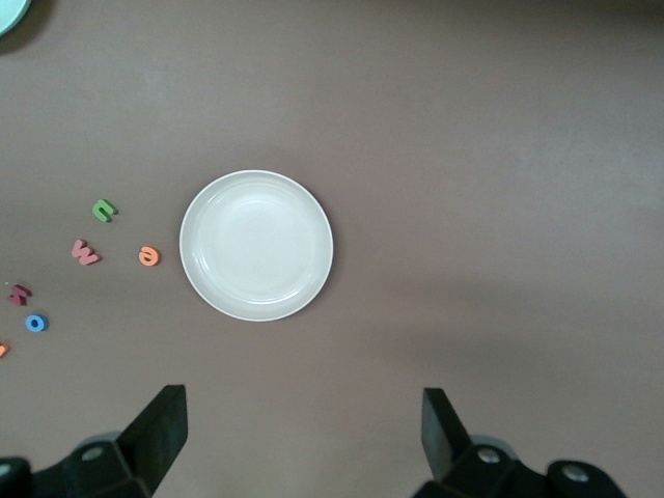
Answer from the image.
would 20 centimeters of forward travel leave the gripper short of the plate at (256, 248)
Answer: yes
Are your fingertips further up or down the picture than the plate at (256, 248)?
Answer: The fingertips are further down in the picture.
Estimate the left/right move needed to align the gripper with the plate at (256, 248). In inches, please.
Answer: Roughly 3.5 inches to the left for the plate at (256, 248).
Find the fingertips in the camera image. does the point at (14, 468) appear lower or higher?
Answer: The point at (14, 468) is lower in the camera image.
